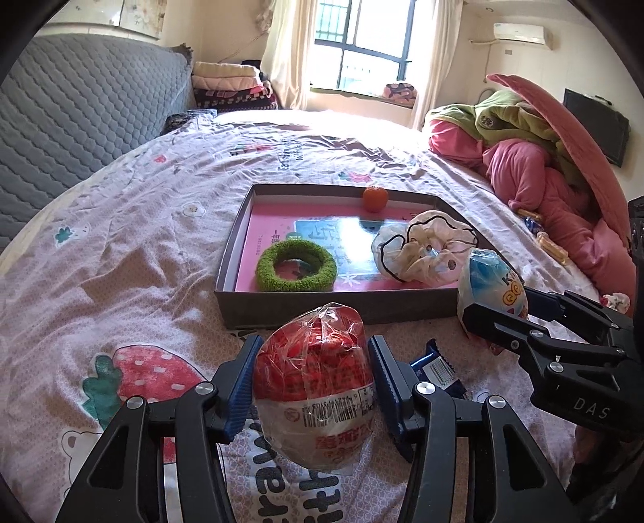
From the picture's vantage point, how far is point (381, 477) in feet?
0.352

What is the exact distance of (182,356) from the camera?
0.146 m

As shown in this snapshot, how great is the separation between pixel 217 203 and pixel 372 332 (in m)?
0.275

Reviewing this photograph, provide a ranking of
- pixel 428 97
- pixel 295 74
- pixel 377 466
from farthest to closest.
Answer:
1. pixel 428 97
2. pixel 295 74
3. pixel 377 466

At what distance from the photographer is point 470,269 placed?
0.439 feet

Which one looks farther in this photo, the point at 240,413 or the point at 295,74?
the point at 295,74

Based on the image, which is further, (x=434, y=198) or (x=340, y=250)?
(x=434, y=198)

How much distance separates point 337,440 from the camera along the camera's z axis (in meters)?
0.075

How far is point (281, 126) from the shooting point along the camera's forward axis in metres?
0.784

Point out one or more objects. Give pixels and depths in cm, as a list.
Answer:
- red egg (316, 386): 8.1 cm

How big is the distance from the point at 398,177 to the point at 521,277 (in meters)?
0.348

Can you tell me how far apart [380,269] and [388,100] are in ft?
10.009

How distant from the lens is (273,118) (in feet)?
3.352

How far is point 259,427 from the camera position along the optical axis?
0.126 metres

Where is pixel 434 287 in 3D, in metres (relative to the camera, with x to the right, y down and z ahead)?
(0.102, 0.010, 0.202)

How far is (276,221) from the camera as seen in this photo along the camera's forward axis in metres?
0.310

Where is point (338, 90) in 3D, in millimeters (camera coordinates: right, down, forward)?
(230, -2094, 2225)

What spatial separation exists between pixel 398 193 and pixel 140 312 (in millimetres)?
377
